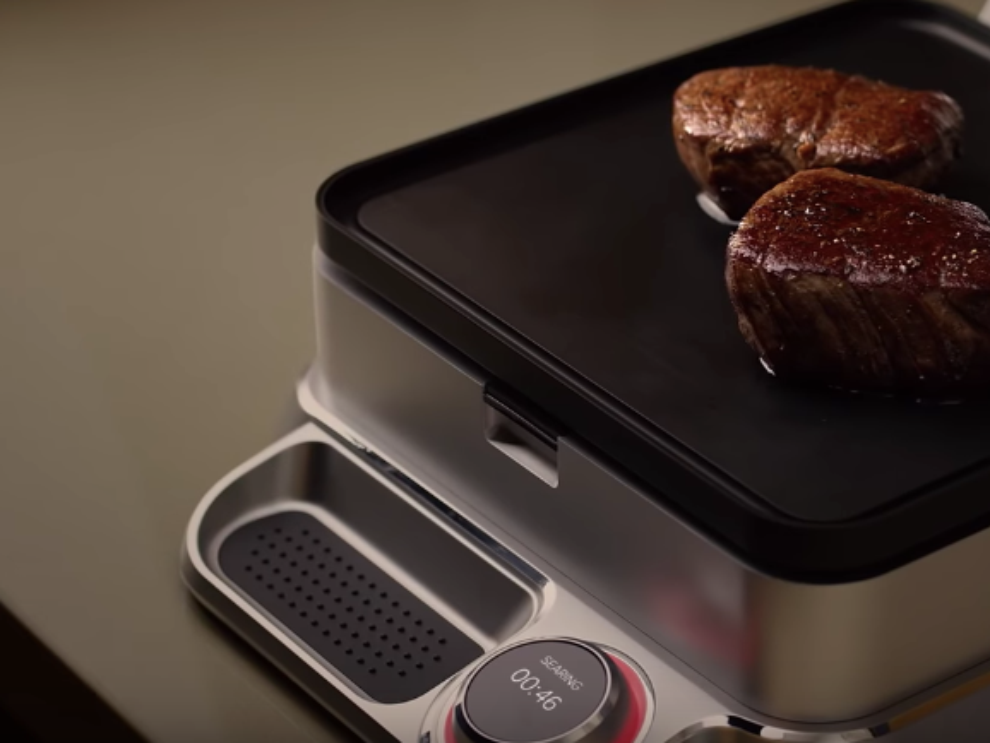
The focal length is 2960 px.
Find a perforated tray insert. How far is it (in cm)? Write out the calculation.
Position in the image: (345, 608)
Opposite edges: (232, 533), (447, 677)
Size in pixels = √((447 − 232)² + (677 − 533)²) = 259 px
Real size ≈ 8.3 cm
Depth = focal length × real size ÷ size in pixels = 2960 × 8.3 ÷ 259 = 94.9 cm
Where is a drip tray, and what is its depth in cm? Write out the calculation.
Position in the image: (351, 572)
Opposite edges: (197, 511), (506, 637)
Size in pixels = √((506 − 197)² + (637 − 511)²) = 334 px
Real size ≈ 10.7 cm
Depth = focal length × real size ÷ size in pixels = 2960 × 10.7 ÷ 334 = 94.8 cm
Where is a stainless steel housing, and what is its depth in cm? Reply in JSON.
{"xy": [865, 615], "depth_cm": 85.1}
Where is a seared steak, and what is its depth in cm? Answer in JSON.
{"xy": [884, 290], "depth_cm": 89.0}
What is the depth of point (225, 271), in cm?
114.3
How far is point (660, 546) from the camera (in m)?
0.880
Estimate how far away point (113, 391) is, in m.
1.058
